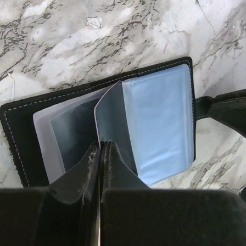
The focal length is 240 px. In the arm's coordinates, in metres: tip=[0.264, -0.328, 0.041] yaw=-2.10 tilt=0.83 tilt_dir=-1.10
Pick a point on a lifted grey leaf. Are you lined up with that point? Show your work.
Lifted grey leaf: at (109, 117)
Spot straight below the gripper: (87, 136)
Offset right in the image ≈ 0.017 m
Offset up in the image ≈ 0.013 m
Image right, in the arm's axes = (cos(yaw), sin(yaw)) = (cos(-2.10), sin(-2.10)) = (-0.505, -0.863)
Image up, in the arm's axes = (-sin(yaw), cos(yaw)) = (0.863, -0.505)
Move = offset right × image right + offset up × image up = 0.017 × (-0.505, -0.863) + 0.013 × (0.863, -0.505) = (0.003, -0.021) m
Target = tip + move = (0.264, -0.328) + (0.003, -0.021) = (0.267, -0.349) m
Length of the move = √(0.003² + (-0.021)²) = 0.021 m
Lined up (within 0.02 m)? 0.021 ≥ 0.02, so no
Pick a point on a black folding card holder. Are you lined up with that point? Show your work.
Black folding card holder: at (18, 126)
Spot straight below the gripper: (87, 136)
Offset right in the image ≈ -0.045 m
Offset up in the image ≈ 0.014 m
Image right, in the arm's axes = (cos(yaw), sin(yaw)) = (cos(-2.10), sin(-2.10)) = (-0.505, -0.863)
Image up, in the arm's axes = (-sin(yaw), cos(yaw)) = (0.863, -0.505)
Move = offset right × image right + offset up × image up = -0.045 × (-0.505, -0.863) + 0.014 × (0.863, -0.505) = (0.035, 0.032) m
Target = tip + move = (0.264, -0.328) + (0.035, 0.032) = (0.299, -0.296) m
Length of the move = √(0.035² + 0.032²) = 0.047 m
Lined up (within 0.02 m)? 0.047 ≥ 0.02, so no
